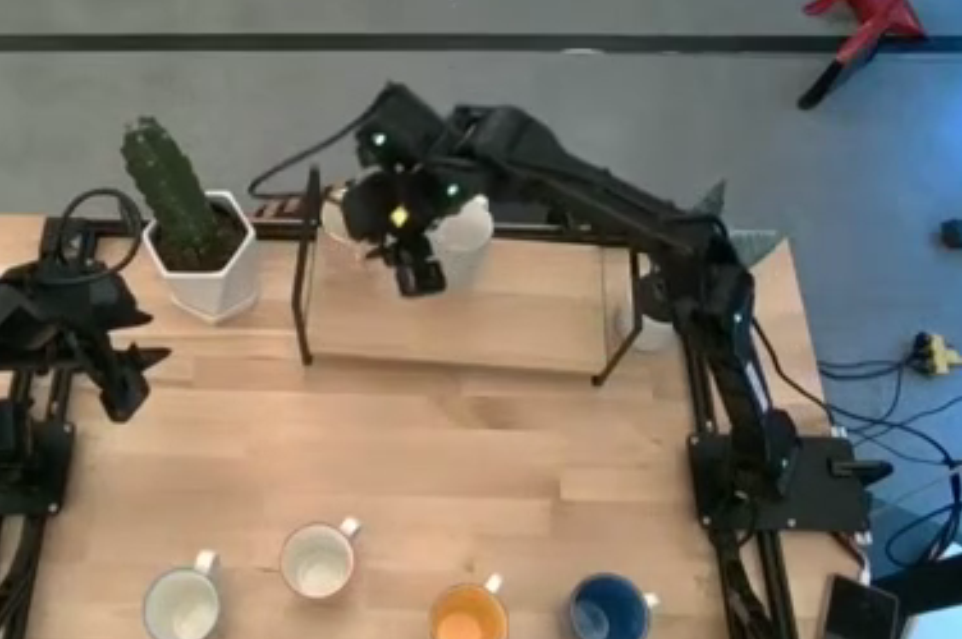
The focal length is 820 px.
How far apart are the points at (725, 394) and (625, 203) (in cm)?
27.2
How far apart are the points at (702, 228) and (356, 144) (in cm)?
36.8
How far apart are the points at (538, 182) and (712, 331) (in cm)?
21.1
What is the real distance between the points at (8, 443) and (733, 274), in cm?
77.8
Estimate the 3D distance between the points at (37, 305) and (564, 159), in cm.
47.1
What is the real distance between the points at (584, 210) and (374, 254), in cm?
27.0
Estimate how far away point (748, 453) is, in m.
0.913
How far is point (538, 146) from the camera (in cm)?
72.2
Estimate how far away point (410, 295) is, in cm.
85.8
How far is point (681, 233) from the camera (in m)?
0.710
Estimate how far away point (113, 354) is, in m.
0.807
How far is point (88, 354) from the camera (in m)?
0.797
